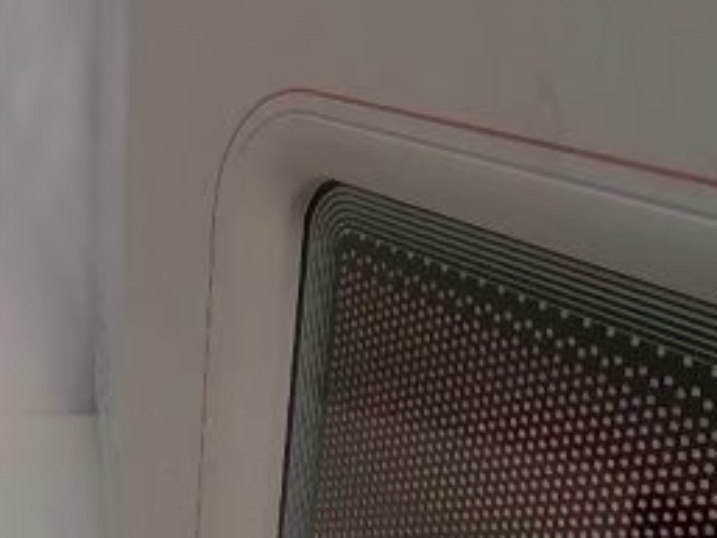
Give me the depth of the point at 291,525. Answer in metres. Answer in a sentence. The depth is 0.231 m.
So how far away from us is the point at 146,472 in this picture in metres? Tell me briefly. Maybe 0.255 m.
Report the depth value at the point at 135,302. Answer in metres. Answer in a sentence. I'd say 0.247 m.
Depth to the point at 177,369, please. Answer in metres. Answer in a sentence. The point at 177,369 sits about 0.240 m away.
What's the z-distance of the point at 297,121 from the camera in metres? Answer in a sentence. I'd say 0.201 m.
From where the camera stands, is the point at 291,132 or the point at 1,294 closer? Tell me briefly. Looks like the point at 291,132.
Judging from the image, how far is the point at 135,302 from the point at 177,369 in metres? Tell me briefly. Approximately 0.020 m.
